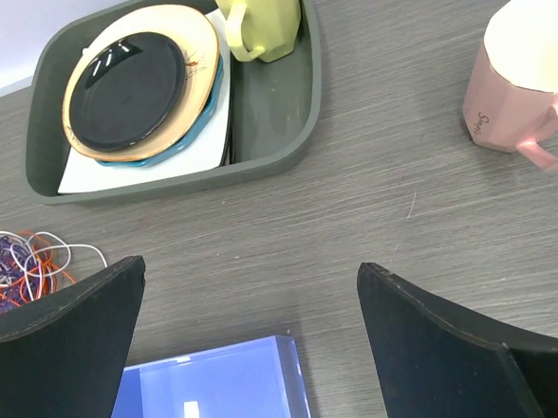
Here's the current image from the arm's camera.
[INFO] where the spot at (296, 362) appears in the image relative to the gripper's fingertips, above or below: below
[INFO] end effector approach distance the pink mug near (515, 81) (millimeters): 147
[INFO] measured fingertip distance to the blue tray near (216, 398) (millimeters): 245
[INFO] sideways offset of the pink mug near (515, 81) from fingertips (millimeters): right: 173
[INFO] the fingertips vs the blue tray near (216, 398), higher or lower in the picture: higher
